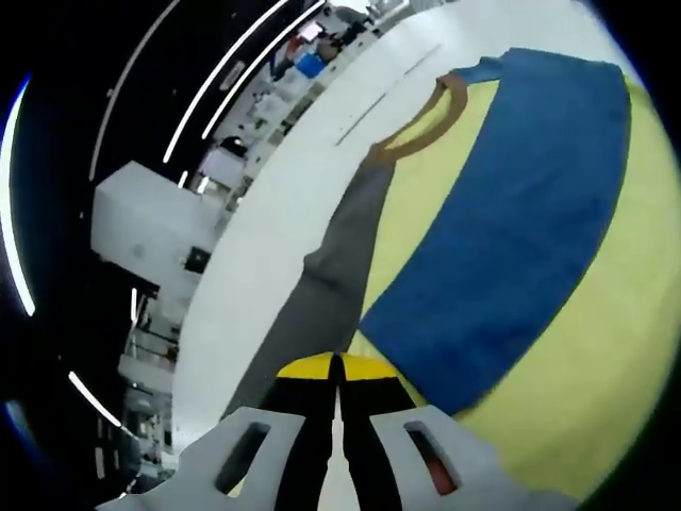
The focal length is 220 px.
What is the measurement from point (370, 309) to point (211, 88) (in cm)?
654.3

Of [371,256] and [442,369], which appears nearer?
[442,369]

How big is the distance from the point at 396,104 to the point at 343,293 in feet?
0.83

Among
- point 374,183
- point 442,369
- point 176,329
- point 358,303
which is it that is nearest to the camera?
point 442,369

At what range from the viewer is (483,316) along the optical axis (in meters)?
0.09

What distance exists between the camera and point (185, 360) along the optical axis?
2.577ft

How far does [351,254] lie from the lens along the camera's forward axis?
0.606ft

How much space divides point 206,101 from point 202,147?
1.90m

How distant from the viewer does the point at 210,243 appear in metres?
2.46

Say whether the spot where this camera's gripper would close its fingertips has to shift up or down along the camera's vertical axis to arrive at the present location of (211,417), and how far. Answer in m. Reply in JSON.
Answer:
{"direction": "down", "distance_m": 0.266}

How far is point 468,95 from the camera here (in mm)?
144

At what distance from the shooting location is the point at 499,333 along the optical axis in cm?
7.7

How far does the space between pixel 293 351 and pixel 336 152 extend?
0.28 metres

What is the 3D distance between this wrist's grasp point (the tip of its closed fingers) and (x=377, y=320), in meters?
0.02

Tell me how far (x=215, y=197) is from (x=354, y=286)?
8.282ft

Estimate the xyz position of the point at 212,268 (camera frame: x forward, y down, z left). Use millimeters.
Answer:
(887, 55, 545)

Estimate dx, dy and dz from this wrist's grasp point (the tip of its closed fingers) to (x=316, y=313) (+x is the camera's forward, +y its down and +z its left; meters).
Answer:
(0.063, -0.006, 0.028)

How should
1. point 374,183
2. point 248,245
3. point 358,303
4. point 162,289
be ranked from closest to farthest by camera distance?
point 358,303, point 374,183, point 248,245, point 162,289

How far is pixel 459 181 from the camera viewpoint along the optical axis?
0.13 m

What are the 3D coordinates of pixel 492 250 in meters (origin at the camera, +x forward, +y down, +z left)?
(0.096, -0.003, -0.080)

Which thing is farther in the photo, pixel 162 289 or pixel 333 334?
pixel 162 289

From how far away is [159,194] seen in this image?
7.496ft

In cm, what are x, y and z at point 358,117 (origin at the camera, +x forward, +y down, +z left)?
(31.8, -22.6, -3.5)

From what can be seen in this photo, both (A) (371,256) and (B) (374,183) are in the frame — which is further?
(B) (374,183)

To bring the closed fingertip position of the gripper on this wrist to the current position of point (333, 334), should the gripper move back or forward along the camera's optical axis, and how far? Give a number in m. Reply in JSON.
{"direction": "forward", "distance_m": 0.035}

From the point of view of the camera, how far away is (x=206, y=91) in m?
3.79

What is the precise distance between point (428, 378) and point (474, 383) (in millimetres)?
24
